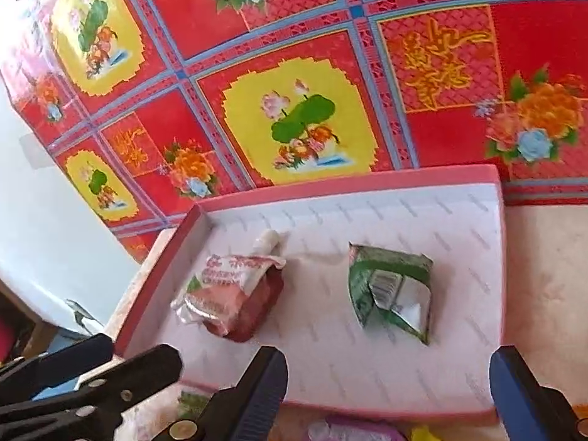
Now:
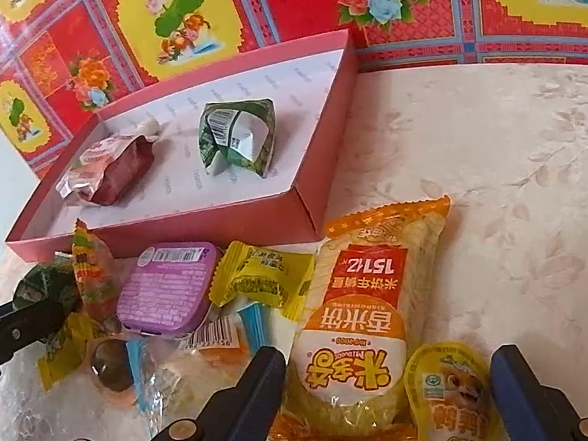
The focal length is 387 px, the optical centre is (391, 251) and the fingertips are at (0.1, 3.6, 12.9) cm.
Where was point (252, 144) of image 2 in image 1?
[418, 315]
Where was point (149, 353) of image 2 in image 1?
out of view
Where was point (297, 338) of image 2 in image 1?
out of view
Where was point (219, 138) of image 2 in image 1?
[380, 302]
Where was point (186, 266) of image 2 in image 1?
out of view
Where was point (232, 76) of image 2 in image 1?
[362, 194]
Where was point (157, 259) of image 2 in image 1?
[336, 438]
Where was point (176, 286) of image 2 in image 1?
out of view
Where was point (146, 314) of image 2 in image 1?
out of view
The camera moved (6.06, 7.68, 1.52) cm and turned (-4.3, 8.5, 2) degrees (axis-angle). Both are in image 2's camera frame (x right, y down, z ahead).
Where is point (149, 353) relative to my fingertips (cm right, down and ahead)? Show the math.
Match in image 1: out of view, so can't triangulate
Depth: about 12.6 cm
Right of the camera: about -9.4 cm
Down from the camera: about 4.0 cm
From the fingertips = (right, down, depth) - fingertips = (-9.4, 4.0, 12.6) - (0.1, 3.6, 12.9) = (-9.5, 0.4, -0.3) cm
Would closing now pinch that exact spot? no
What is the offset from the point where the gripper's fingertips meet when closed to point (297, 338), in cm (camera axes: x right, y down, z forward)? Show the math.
Match in image 1: out of view, so can't triangulate
Depth: about 11.8 cm
Right of the camera: about -3.0 cm
Down from the camera: about 2.8 cm
From the fingertips = (right, down, depth) - fingertips = (-3.0, 2.8, 11.8) - (0.1, 3.6, 12.9) = (-3.1, -0.8, -1.1) cm
Would closing now pinch that exact spot? maybe
